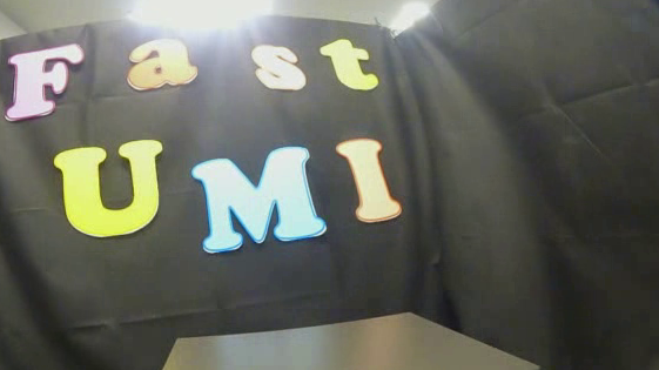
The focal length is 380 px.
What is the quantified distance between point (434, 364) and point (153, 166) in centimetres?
96.3

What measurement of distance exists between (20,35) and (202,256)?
1.148m

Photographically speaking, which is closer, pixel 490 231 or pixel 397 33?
pixel 490 231

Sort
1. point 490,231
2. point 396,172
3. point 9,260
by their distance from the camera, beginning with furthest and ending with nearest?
point 396,172 → point 490,231 → point 9,260

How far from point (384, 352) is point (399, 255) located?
76.5 centimetres

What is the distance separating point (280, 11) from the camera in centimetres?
302.1

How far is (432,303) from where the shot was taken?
45.37 inches

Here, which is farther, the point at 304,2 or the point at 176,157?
the point at 304,2

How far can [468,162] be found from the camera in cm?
115.5

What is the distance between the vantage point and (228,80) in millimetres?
1198

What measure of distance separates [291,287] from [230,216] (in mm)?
285

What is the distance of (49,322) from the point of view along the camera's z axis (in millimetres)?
748

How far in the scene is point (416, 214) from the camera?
121.0 centimetres

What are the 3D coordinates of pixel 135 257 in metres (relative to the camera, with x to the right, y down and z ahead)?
(-0.519, 0.220, 0.926)

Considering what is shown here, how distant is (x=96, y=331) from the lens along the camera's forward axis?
797 mm

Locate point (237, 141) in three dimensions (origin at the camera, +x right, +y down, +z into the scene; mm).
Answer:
(-265, -152, 1128)

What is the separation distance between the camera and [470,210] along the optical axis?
1130mm

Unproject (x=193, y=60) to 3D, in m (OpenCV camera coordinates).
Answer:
(-0.417, -0.502, 1.198)

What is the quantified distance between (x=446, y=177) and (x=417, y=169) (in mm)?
103

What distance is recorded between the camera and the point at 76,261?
2.772 ft

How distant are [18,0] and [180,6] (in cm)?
130.7

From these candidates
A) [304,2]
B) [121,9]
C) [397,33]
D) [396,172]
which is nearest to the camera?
[396,172]

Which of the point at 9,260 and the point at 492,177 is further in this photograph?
the point at 492,177
